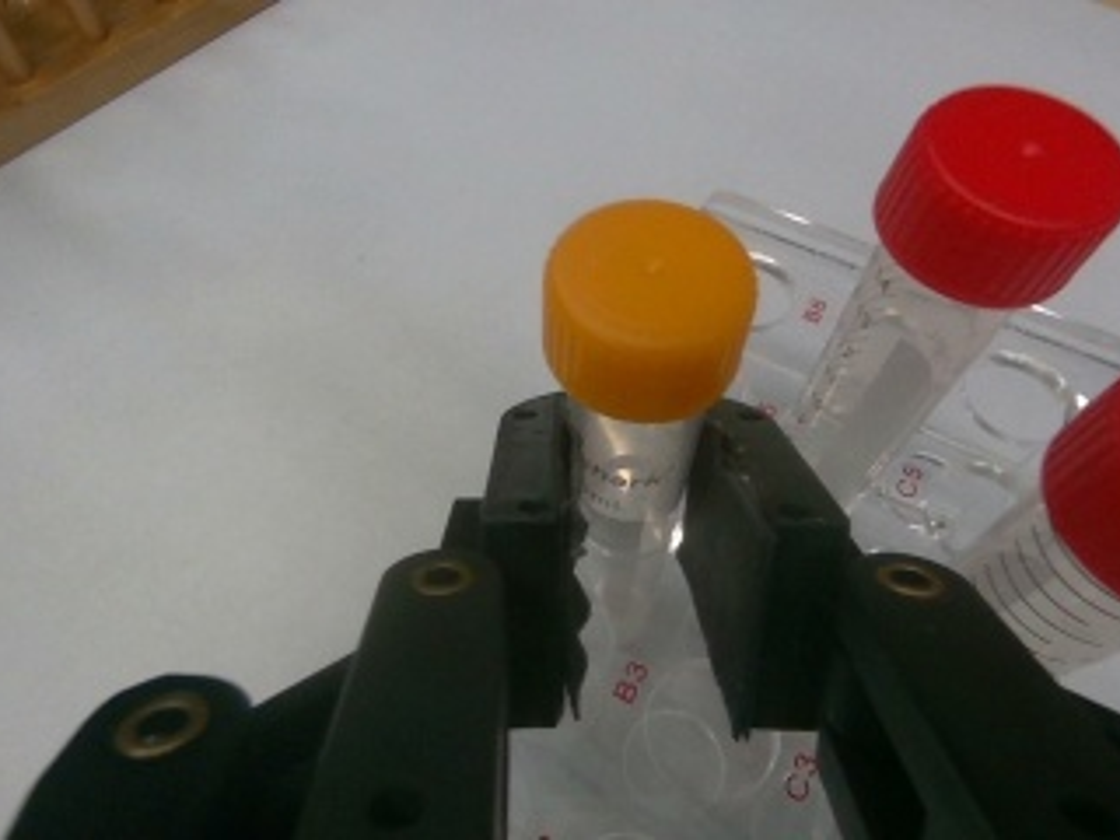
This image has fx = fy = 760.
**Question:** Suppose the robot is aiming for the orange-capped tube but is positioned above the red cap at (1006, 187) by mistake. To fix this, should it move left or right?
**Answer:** left

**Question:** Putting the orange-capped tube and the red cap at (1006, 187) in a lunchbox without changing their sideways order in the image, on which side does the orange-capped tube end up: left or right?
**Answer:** left

